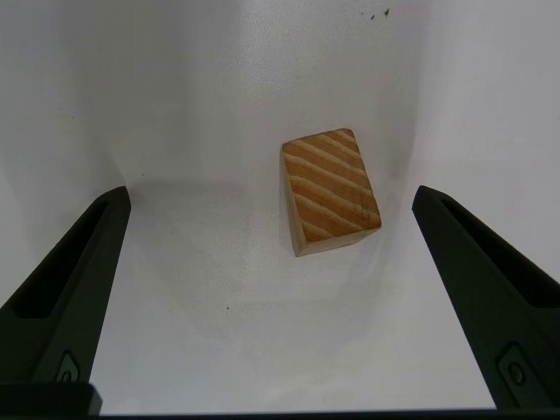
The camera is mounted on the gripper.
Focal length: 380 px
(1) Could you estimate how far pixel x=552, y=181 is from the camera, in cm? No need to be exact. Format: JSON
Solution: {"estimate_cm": 17}
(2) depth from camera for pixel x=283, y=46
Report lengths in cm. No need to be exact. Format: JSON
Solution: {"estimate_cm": 11}
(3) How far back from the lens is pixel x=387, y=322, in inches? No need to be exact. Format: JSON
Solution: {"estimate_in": 7}
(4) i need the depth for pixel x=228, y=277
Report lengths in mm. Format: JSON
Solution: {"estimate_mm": 153}
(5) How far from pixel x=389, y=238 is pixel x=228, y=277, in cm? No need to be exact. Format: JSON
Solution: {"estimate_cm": 7}
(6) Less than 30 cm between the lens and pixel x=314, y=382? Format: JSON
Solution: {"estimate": true}
